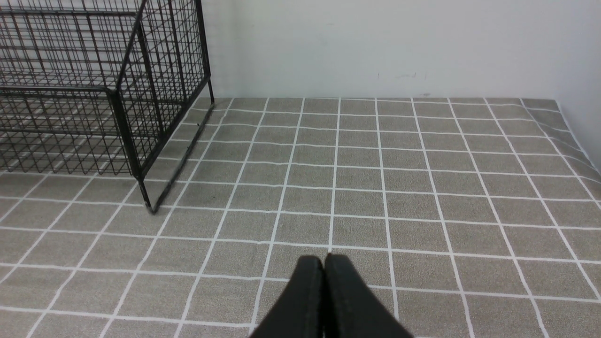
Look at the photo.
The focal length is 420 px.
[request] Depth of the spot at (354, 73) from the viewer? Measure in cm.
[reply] About 65.0 centimetres.
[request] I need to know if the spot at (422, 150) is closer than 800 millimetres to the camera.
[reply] Yes.
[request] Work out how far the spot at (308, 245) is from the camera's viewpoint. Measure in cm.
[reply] About 40.2 centimetres.
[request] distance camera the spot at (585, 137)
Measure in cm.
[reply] About 59.3 centimetres.
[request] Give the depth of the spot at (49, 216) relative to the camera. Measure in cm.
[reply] About 43.4 centimetres.
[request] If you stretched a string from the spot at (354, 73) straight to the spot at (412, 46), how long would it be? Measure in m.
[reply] About 0.091 metres.
